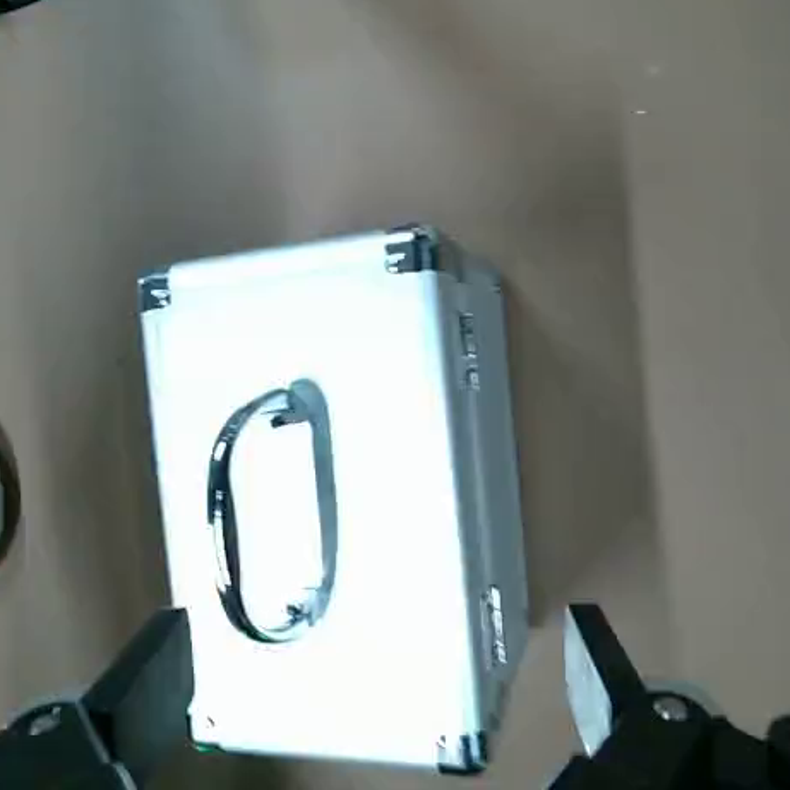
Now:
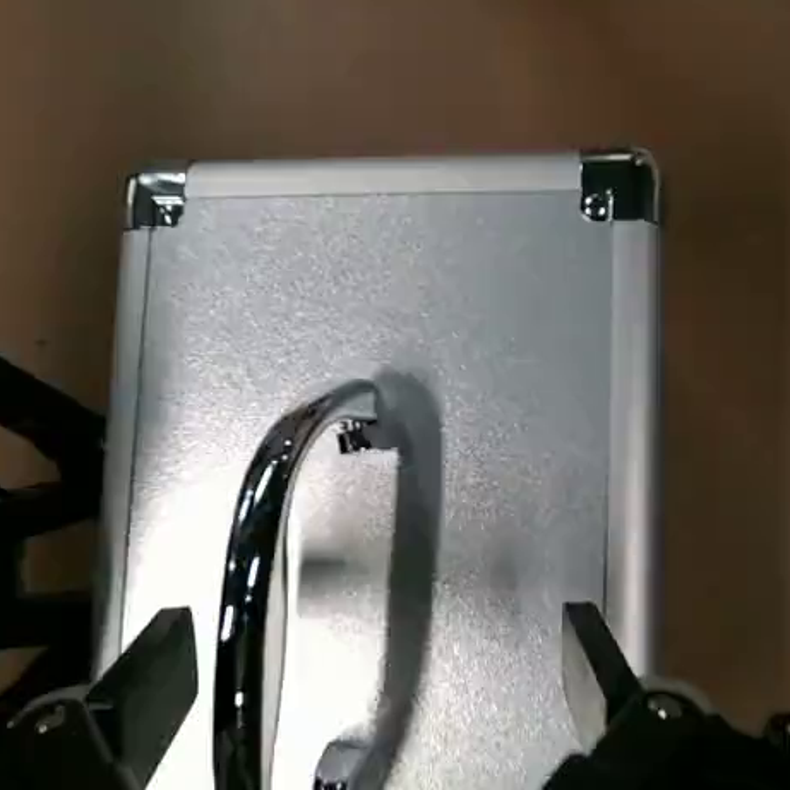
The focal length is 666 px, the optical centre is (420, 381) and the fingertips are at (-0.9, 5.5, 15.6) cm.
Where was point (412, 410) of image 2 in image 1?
[312, 399]
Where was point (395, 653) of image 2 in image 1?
[325, 535]
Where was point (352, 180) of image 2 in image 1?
[258, 266]
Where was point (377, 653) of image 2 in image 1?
[315, 535]
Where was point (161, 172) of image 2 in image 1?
[154, 273]
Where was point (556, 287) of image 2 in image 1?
[379, 317]
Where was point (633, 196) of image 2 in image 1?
[415, 257]
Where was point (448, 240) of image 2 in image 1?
[316, 296]
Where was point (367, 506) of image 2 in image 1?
[296, 455]
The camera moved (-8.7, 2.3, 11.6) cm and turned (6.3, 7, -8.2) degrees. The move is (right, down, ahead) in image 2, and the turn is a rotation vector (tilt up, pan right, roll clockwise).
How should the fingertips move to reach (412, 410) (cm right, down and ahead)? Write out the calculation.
In image 1: (312, 399)
Lens distortion: small
Corrected for the turn = (312, 399) rotated by (-6.3, -7, 8.2) degrees = (218, 452)
Parallax in x = 218 − 412 = -194 px
Pixels from centre = 218 − 420 = -202 px
Depth = (focal length × move right − pixels from centre × move ahead) / parallax = (666 × (-8.7) − (-202) × 11.6) / (-194) = (-5794.2 − (-2343.2)) / (-194) = -3451 / (-194) = 17.8 cm
Right of the camera = (x − centre x) × depth / focal length = (412 − 420) × 17.8 / 666 = -0.2 cm
Down from the camera = (y − centre y) × depth / focal length = (410 − 381) × 17.8 / 666 = 0.8 cm
From the fingertips = (right, down, depth) − fingertips = (-0.2, 0.8, 17.8) − (-0.9, 5.5, 15.6) = (0.7, -4.7, 2.2) cm
Would closing now pinch that exact spot? no
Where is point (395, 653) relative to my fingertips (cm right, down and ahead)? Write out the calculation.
In image 1: (325, 535)
Lens distortion: small
Corrected for the turn = (325, 535) rotated by (-6.3, -7, 8.2) degrees = (208, 598)
Parallax in x = 208 − 395 = -187 px
Pixels from centre = 208 − 420 = -212 px
Depth = (focal length × move right − pixels from centre × move ahead) / parallax = (666 × (-8.7) − (-212) × 11.6) / (-187) = (-5794.2 − (-2459.2)) / (-187) = -3335 / (-187) = 17.8 cm
Right of the camera = (x − centre x) × depth / focal length = (395 − 420) × 17.8 / 666 = -0.7 cm
Down from the camera = (y − centre y) × depth / focal length = (653 − 381) × 17.8 / 666 = 7.3 cm
From the fingertips = (right, down, depth) − fingertips = (-0.7, 7.3, 17.8) − (-0.9, 5.5, 15.6) = (0.2, 1.8, 2.2) cm
Would closing now pinch that exact spot? no
